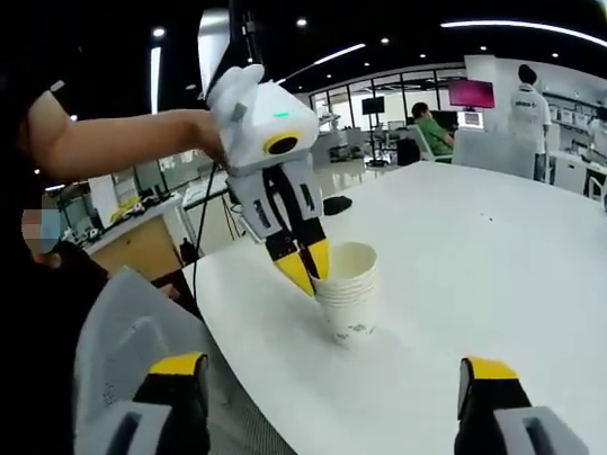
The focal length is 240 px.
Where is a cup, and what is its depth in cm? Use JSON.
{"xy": [347, 296], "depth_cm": 21.8}
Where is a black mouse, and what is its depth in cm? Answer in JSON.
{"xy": [335, 204], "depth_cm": 65.9}
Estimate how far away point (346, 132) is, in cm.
514.1
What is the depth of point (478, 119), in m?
2.274
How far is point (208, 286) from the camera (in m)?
0.432
